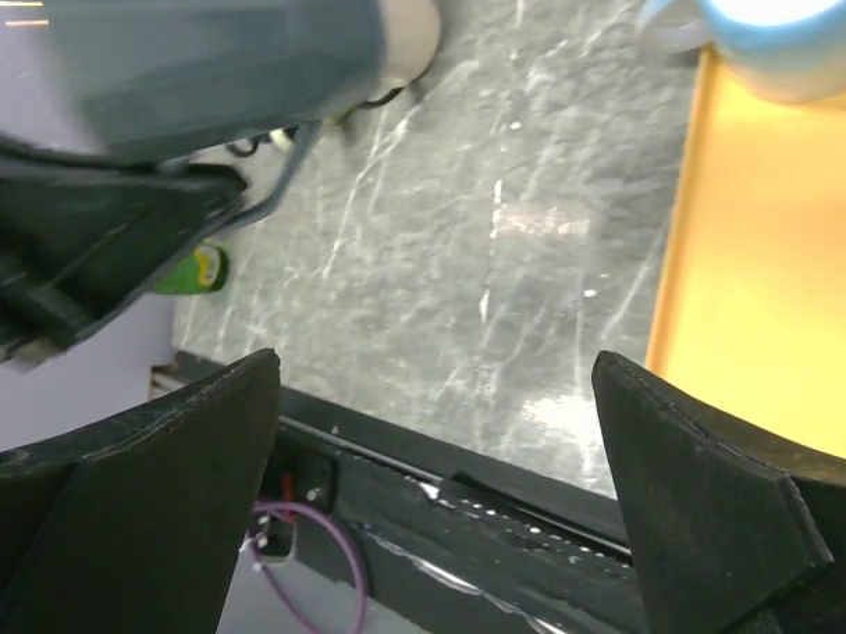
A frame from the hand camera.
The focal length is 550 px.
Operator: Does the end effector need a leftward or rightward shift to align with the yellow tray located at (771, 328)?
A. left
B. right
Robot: B
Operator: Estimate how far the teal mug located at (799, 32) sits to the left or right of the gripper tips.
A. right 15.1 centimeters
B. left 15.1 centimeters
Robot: A
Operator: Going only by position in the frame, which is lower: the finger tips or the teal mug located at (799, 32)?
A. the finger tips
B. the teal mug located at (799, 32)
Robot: A
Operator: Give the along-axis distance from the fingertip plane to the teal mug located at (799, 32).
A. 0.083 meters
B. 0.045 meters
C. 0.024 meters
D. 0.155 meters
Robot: D
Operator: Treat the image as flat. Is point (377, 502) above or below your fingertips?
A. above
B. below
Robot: B
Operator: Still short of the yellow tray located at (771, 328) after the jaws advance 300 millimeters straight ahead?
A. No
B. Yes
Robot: A
